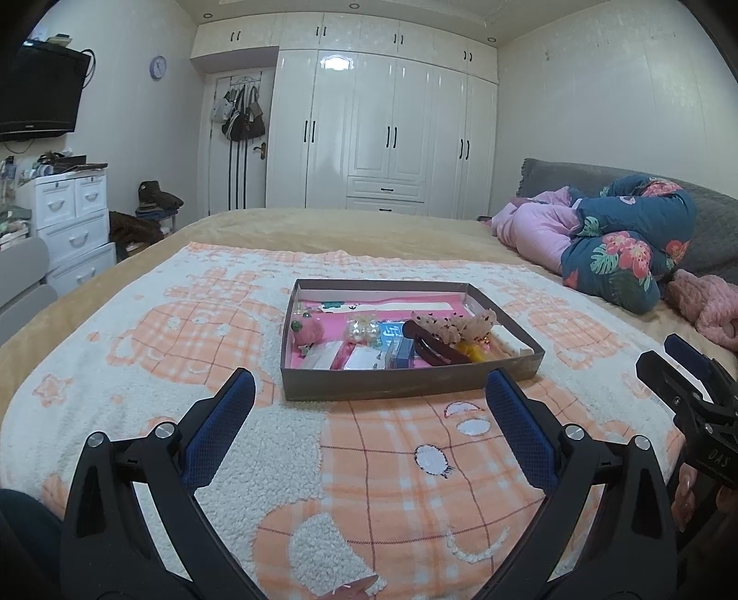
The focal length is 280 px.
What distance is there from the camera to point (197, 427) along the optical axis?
6.5 centimetres

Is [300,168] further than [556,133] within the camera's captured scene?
Yes

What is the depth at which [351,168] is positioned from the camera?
2.581 meters

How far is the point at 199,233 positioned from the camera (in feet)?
2.813

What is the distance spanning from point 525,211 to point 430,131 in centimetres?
205.5

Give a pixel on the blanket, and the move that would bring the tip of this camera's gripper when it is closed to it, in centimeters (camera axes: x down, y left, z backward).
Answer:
(139, 351), offset (3.7, 28.4, -13.2)

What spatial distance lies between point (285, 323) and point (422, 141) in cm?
281.9

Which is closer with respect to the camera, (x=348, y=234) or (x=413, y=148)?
(x=348, y=234)

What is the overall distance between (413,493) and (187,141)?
345.4 centimetres

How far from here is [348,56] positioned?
2.089 m

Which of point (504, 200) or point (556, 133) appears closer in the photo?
point (556, 133)

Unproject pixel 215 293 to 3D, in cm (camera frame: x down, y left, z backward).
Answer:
(-0.1, 26.2, -43.9)

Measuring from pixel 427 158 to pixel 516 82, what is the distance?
137.4 cm

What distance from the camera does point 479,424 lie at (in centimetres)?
23.4

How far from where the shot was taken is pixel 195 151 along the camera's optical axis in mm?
2570

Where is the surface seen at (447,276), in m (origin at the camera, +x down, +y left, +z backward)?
(-0.039, -0.175, -0.618)

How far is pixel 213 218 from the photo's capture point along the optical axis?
121.7cm

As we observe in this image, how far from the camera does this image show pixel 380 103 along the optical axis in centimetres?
235.0
